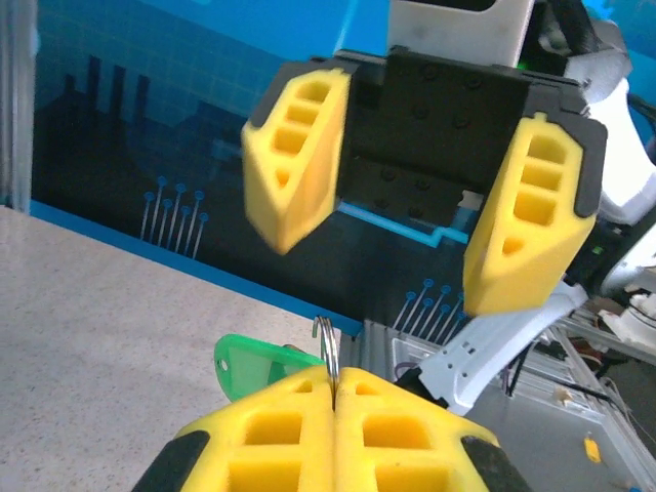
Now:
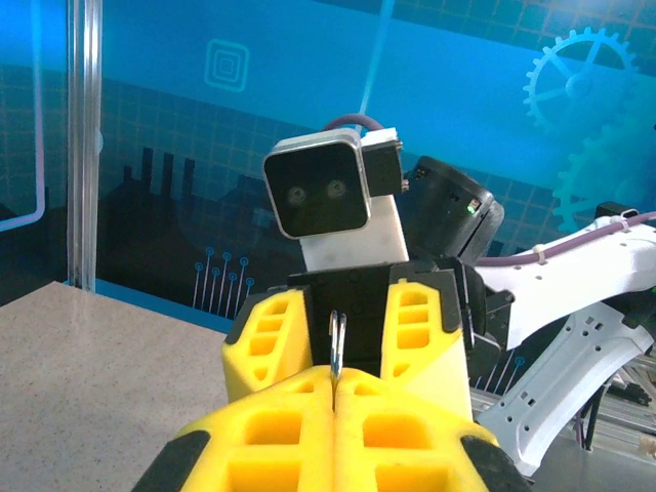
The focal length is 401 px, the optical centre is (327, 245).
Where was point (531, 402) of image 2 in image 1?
[471, 351]
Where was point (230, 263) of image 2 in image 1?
[183, 196]
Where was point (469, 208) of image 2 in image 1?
moved
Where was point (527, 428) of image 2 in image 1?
[465, 375]
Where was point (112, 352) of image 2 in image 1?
[49, 278]
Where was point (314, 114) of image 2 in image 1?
[286, 41]
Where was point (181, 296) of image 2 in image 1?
[128, 226]
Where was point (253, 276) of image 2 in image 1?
[208, 211]
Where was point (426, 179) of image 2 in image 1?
moved
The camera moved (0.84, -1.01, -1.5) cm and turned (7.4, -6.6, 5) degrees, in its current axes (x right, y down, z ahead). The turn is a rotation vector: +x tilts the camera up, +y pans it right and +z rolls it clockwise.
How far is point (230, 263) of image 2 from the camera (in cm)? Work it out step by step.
In image 1: (183, 196)
Lens distortion: small
With the camera's turn undone = (183, 196) rotated by (-7.4, 6.6, -5) degrees = (233, 259)
Shift in y = 259 - 263 = -4 px, too small to triangulate
Estimated depth: about 79.2 cm
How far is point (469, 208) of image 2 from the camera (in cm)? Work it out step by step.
In image 1: it moved, so can't triangulate
Estimated depth: about 24.0 cm
